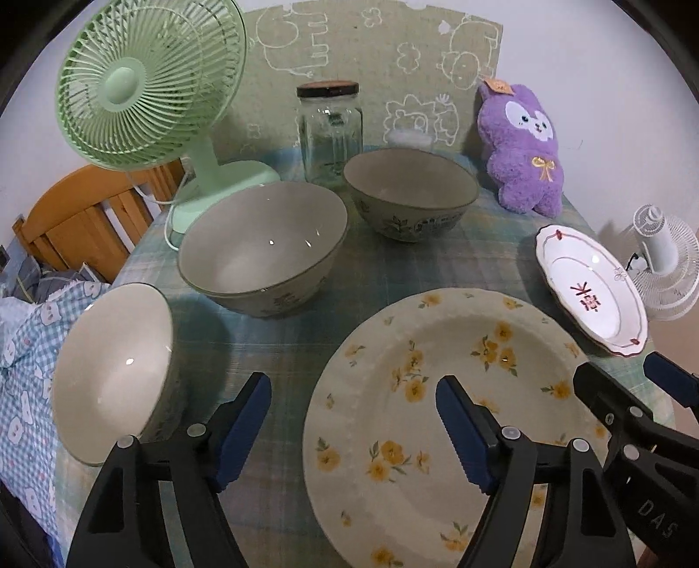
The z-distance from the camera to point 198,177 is 11.3 in.
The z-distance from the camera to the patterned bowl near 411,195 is 10.2 in.
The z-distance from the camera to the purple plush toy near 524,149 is 10.1 in.
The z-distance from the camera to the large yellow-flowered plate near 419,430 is 5.9 in.
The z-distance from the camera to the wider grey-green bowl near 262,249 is 8.6 in.
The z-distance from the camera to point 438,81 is 11.4 in.
